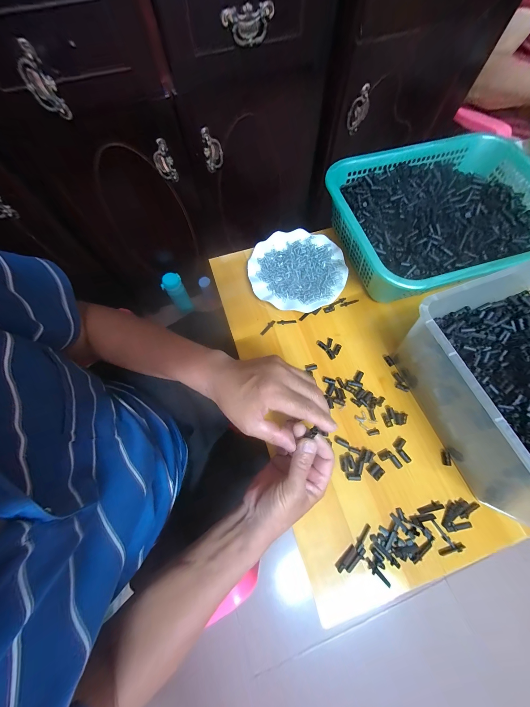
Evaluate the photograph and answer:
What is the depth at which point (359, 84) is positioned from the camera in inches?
20.27

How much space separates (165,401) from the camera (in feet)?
1.49

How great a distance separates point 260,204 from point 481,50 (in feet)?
1.98

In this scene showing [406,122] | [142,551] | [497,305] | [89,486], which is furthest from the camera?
[406,122]

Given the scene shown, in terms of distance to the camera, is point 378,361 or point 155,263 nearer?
point 378,361

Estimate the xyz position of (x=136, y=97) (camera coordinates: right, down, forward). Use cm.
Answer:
(-23.4, -46.7, 44.0)

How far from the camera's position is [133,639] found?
0.829ft

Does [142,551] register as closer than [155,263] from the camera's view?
Yes

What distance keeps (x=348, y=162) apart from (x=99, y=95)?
0.45 meters

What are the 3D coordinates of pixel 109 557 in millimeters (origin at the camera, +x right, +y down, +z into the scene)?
(-148, 194, 230)

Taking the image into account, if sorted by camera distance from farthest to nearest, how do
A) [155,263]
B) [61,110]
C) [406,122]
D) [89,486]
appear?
1. [155,263]
2. [406,122]
3. [61,110]
4. [89,486]

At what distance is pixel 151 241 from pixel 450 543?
3.401 ft

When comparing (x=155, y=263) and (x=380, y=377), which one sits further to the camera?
(x=155, y=263)

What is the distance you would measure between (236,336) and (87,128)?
1.573 ft

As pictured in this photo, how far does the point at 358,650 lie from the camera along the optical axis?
0.97 m

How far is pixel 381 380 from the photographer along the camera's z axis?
16.03 inches

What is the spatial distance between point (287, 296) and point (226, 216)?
22.41 inches

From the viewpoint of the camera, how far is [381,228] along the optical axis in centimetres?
42.7

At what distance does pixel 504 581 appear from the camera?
0.72 meters

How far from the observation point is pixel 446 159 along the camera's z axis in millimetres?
494

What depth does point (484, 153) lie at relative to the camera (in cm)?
48.8

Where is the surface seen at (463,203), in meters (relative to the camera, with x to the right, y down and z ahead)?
(0.383, -0.288, 0.465)

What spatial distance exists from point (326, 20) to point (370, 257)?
1.438 feet
